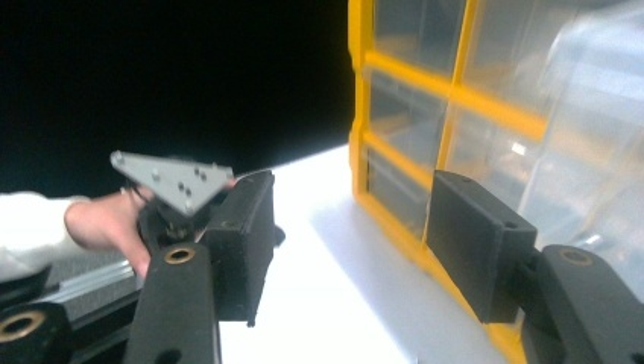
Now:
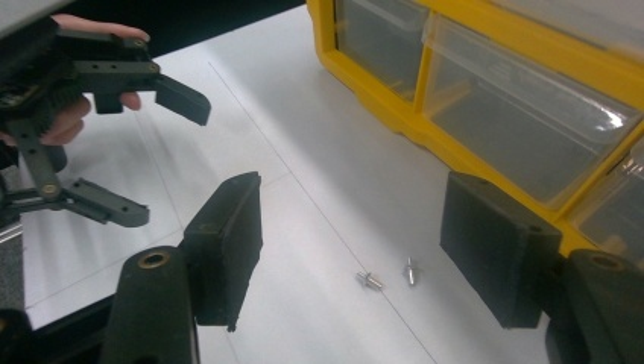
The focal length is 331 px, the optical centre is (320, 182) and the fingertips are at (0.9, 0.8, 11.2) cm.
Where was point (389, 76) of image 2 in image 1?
[405, 217]
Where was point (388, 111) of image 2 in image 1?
[403, 244]
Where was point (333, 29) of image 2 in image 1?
[366, 178]
